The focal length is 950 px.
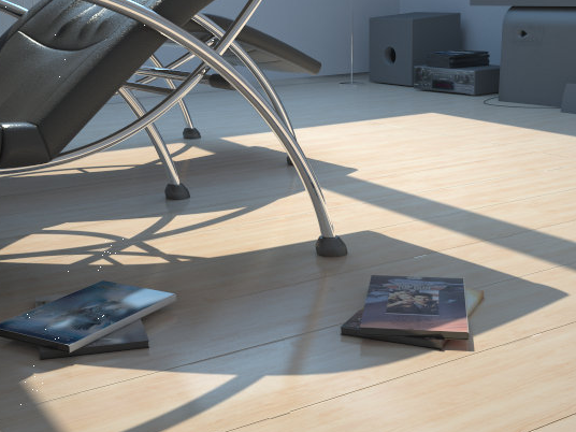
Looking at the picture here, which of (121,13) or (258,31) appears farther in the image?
(258,31)

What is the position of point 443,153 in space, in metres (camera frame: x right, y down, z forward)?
(0.58, -0.24, 3.55)

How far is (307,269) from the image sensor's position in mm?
2152

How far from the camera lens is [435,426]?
4.60ft

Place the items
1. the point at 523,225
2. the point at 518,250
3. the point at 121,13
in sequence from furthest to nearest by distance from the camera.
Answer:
1. the point at 523,225
2. the point at 518,250
3. the point at 121,13

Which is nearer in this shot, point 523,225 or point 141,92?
point 523,225

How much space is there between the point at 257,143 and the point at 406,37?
7.18 ft

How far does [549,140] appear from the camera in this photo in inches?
150

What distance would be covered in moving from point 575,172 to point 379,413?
1959 millimetres

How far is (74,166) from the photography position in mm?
3400

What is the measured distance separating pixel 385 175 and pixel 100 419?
1886 mm

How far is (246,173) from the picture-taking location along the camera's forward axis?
323cm

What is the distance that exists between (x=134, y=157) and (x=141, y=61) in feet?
5.41

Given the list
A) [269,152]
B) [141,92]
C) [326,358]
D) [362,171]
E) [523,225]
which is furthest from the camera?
[141,92]

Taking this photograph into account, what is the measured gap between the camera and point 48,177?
3198mm

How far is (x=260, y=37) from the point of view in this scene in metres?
3.25

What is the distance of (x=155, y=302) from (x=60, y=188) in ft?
4.24

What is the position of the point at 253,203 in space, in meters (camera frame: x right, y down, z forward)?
(-0.10, -0.04, 2.79)

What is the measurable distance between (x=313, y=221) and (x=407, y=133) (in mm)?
1551

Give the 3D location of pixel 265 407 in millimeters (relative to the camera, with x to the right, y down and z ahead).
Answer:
(-34, 290, 1463)

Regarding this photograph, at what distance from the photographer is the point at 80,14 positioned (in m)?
2.24

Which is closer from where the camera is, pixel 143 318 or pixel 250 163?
pixel 143 318

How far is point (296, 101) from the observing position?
5.15 m
